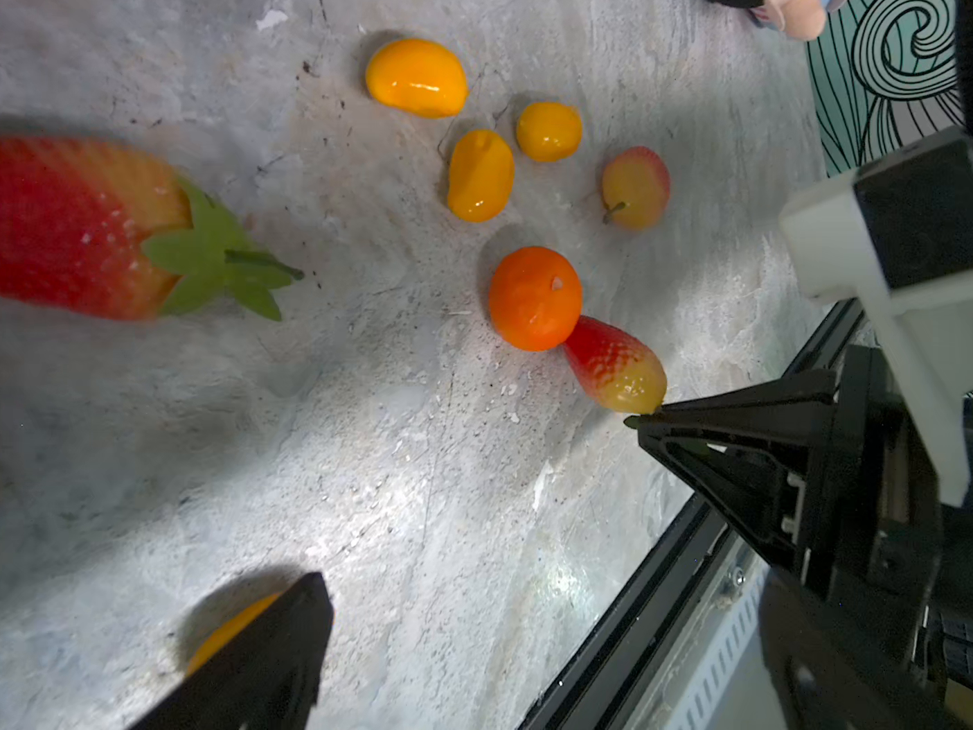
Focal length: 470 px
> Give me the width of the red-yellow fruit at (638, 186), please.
3.9 centimetres
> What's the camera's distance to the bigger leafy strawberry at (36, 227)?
It's 10.0 centimetres away.
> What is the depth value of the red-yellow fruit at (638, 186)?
About 24.4 centimetres.
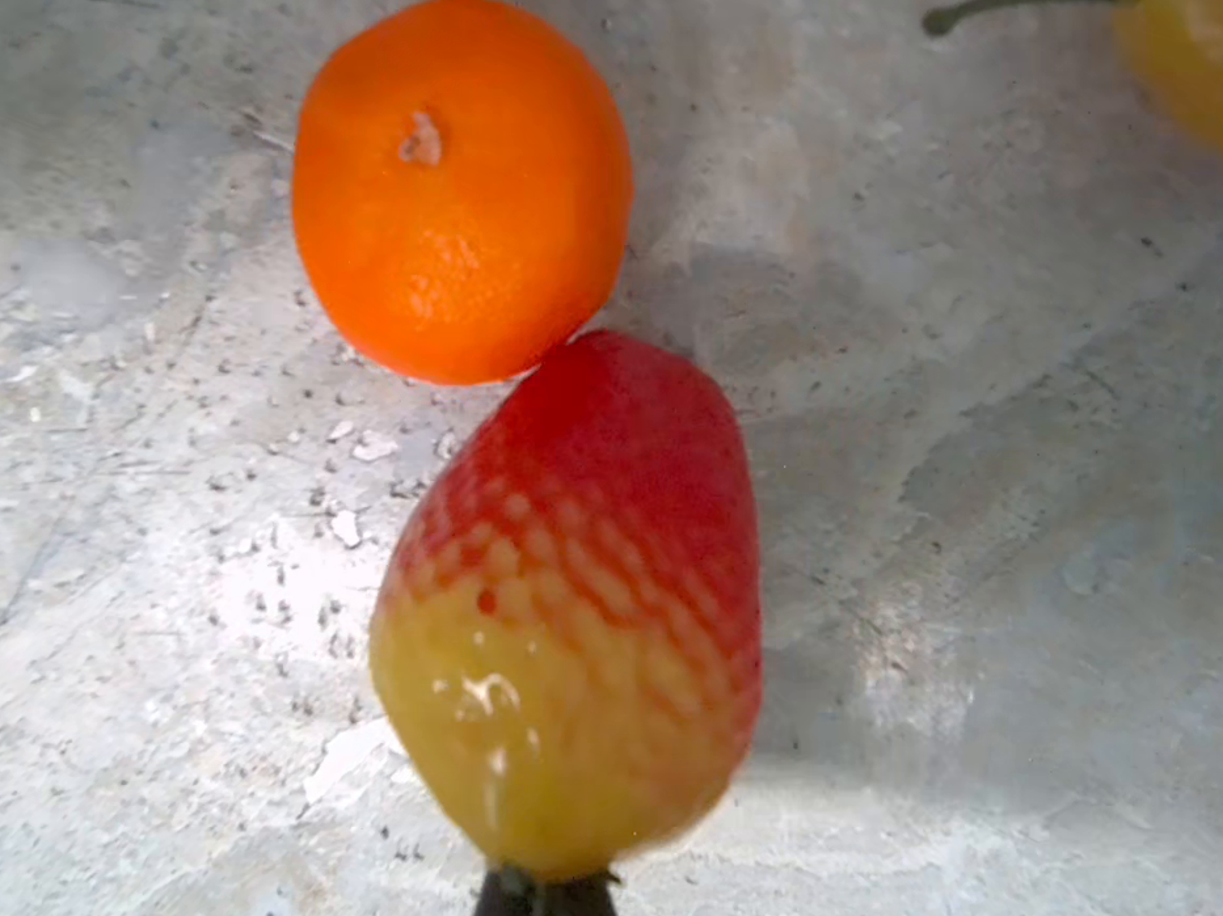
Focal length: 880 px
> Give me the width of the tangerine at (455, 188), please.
4.2 centimetres
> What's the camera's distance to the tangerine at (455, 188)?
It's 10.0 centimetres away.
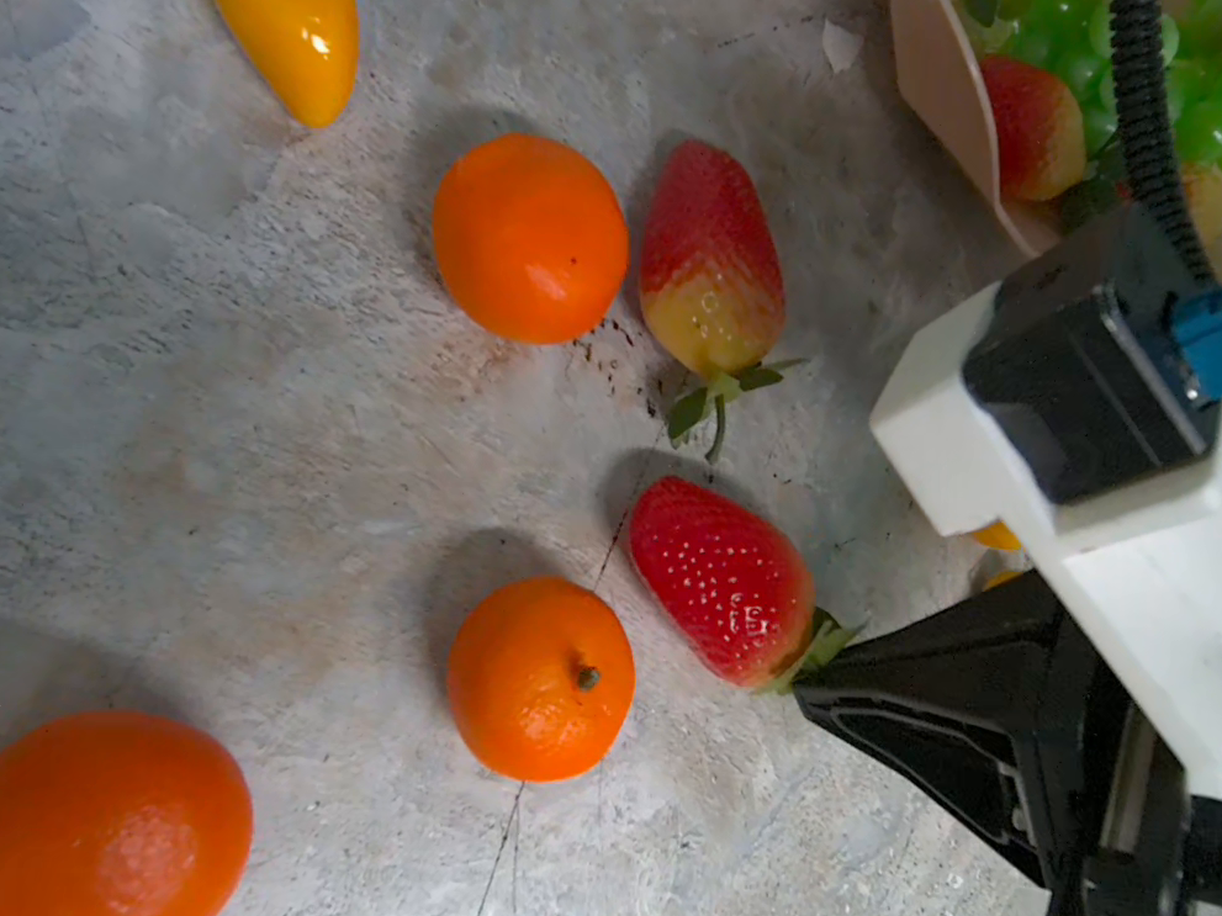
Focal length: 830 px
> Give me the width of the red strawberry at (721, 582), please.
3.6 centimetres
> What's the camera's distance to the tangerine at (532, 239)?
It's 17.2 centimetres away.
